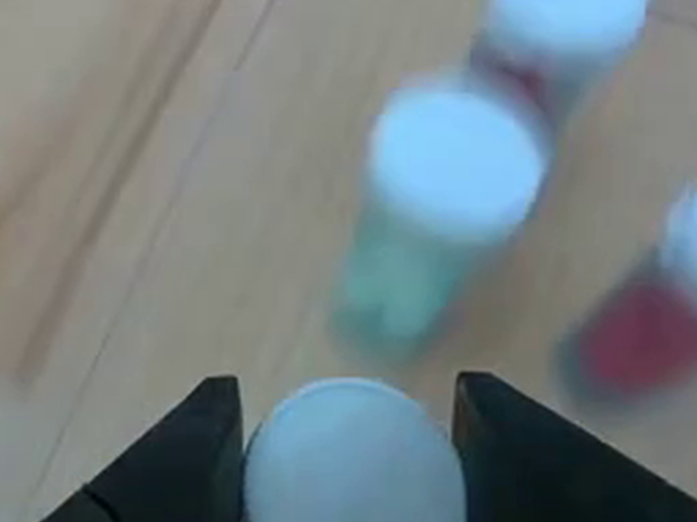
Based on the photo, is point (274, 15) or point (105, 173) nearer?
point (274, 15)

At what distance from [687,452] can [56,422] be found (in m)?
0.14

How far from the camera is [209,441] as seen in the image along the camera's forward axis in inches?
3.35

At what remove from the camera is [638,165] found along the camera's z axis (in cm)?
21.6

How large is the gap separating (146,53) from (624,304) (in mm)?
163

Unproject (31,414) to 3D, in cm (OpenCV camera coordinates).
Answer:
(-7.9, 3.8, 21.2)

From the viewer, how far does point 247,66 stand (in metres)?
0.21

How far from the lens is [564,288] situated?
199 mm

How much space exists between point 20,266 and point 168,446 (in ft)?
0.53

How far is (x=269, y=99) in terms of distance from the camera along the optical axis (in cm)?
20.8

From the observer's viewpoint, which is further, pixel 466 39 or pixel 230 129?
pixel 466 39

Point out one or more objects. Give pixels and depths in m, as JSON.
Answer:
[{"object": "small white-capped medicine bottle", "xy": [353, 496], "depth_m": 0.095}]

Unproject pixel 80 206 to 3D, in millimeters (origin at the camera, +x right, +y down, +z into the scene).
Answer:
(-74, -15, 237)

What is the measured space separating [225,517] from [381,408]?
0.072ft

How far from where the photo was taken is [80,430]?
16.8 centimetres

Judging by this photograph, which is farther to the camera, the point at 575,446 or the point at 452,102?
the point at 452,102

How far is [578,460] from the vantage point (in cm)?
8.3

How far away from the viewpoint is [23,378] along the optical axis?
8.47 inches
